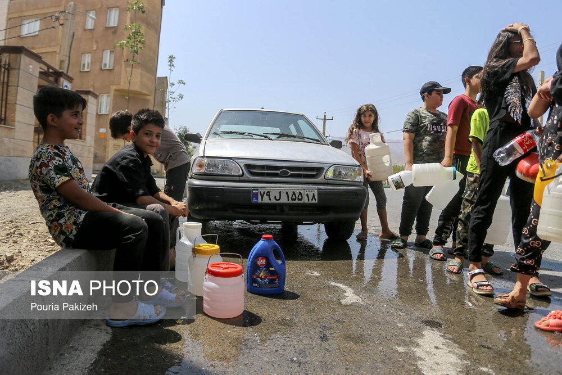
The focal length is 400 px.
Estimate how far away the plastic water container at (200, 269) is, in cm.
271.1
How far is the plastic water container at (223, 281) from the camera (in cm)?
235.2
